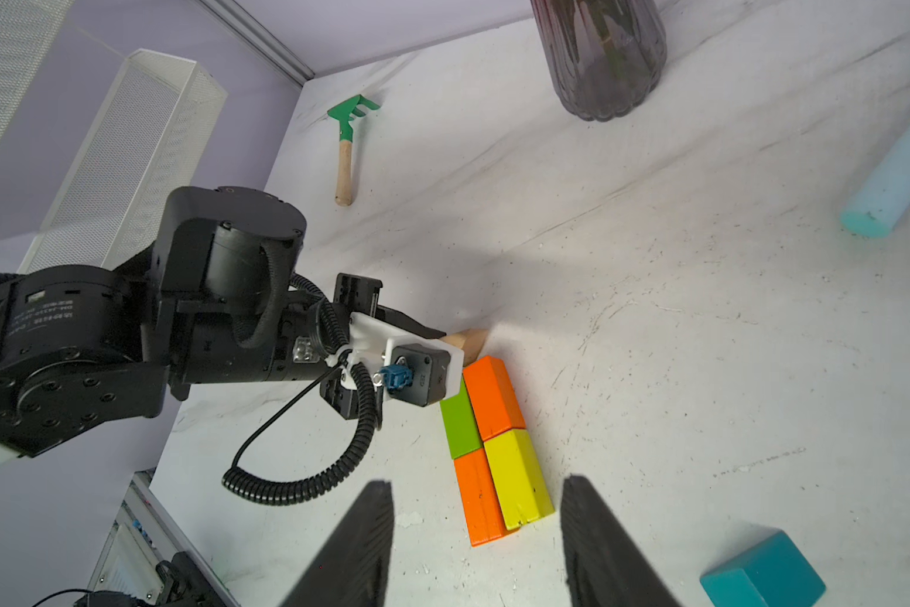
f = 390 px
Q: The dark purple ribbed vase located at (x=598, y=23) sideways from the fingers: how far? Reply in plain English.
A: The lateral offset of the dark purple ribbed vase located at (x=598, y=23) from the gripper fingertips is 9.5 centimeters right.
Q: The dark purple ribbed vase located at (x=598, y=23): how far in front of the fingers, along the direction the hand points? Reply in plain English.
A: Moving straight along its axis, the tool tip reaches the level of the dark purple ribbed vase located at (x=598, y=23) after 29.1 centimeters.
